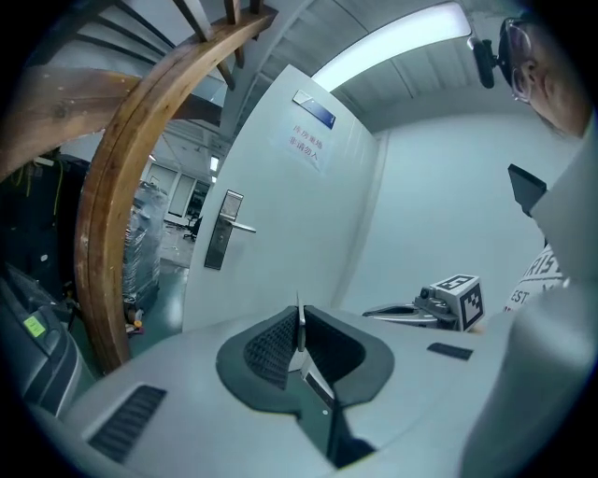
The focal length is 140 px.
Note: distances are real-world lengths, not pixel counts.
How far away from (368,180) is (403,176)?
0.252m

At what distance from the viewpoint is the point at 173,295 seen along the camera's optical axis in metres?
1.313

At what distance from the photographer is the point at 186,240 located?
3.522 metres

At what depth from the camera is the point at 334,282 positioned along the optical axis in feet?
3.082

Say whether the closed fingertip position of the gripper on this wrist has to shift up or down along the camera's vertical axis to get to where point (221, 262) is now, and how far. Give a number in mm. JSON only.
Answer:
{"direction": "down", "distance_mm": 51}

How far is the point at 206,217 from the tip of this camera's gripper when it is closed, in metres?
0.579

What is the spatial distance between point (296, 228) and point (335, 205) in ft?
0.986

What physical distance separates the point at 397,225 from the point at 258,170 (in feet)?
2.775

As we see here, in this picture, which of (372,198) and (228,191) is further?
(372,198)

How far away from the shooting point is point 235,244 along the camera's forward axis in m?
0.596

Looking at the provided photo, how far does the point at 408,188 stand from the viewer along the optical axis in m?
0.747

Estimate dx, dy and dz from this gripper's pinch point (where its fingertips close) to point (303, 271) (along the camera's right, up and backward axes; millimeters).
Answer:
(15, -131, -681)

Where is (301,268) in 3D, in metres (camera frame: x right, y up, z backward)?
(0.012, -0.166, -0.782)

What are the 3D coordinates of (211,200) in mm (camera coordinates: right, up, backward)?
(-360, 160, -516)

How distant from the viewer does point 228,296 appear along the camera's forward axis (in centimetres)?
60.7

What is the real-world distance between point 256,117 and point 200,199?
4692 mm

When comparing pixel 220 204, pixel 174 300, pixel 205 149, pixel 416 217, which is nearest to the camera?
pixel 220 204

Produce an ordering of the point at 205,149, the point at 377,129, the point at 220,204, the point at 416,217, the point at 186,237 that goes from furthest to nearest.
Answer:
the point at 186,237 > the point at 205,149 > the point at 377,129 > the point at 416,217 > the point at 220,204

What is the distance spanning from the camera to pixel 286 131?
0.614 metres

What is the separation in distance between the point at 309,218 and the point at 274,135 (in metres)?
0.464

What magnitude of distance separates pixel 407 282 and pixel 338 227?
51.9cm

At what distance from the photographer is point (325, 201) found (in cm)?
79.5

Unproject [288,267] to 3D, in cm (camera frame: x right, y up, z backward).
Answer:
(-5.8, -15.2, -74.1)

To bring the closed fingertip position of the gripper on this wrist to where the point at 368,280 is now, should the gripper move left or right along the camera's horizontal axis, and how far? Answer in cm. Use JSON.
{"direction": "right", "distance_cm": 43.4}

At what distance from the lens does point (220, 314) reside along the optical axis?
0.597m

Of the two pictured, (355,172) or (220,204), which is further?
(355,172)

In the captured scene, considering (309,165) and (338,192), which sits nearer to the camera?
(309,165)
